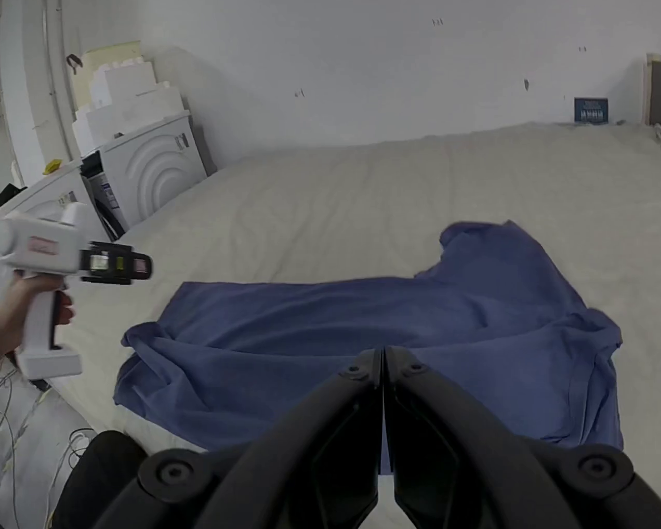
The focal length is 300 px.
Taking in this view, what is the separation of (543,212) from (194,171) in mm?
1503

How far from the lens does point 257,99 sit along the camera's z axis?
1.257 meters

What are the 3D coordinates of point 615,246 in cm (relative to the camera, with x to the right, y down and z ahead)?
(43.8, -1.0, 31.3)

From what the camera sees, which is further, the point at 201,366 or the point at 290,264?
the point at 290,264

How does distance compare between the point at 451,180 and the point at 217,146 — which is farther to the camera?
the point at 217,146

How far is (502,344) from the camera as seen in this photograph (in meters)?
0.267

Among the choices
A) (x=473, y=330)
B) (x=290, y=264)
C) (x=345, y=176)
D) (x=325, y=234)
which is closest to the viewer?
(x=473, y=330)

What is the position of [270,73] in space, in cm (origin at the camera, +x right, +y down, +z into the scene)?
(-31.0, -85.5, 116.0)

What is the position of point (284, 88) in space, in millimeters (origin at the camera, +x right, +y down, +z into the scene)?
(-240, -786, 1186)

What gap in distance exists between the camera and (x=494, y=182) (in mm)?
573

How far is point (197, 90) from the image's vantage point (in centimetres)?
131.8

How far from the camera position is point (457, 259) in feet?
1.308

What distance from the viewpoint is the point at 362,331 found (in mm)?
350

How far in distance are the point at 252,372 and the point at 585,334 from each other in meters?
0.371

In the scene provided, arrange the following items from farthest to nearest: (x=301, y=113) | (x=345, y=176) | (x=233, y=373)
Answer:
1. (x=301, y=113)
2. (x=345, y=176)
3. (x=233, y=373)

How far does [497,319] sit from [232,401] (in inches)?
12.23

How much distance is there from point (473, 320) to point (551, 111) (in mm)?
1136

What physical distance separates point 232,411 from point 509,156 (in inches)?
33.12

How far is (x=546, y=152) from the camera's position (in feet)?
2.081

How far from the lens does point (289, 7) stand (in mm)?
941

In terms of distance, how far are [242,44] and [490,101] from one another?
116.0 centimetres

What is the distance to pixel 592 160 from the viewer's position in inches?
20.69

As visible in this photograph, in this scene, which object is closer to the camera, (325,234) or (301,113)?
(325,234)
